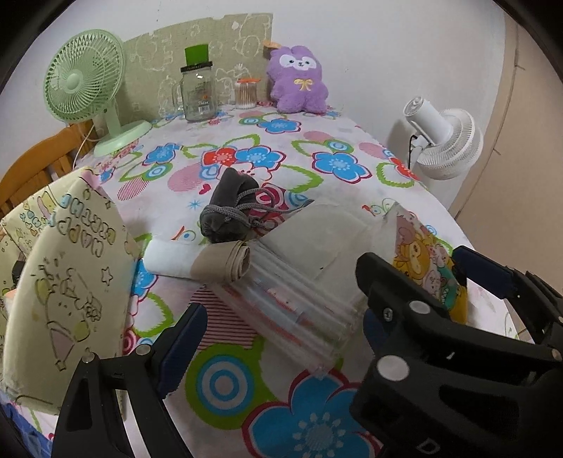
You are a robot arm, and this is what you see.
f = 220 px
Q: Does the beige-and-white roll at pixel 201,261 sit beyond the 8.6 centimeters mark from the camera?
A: yes
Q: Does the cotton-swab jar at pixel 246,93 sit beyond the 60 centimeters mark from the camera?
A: no
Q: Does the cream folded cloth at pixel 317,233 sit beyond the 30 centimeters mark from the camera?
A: no
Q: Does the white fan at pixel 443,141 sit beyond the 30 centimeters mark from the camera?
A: yes
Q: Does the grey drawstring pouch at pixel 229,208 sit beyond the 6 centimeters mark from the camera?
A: yes
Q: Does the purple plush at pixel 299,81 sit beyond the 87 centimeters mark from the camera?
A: no
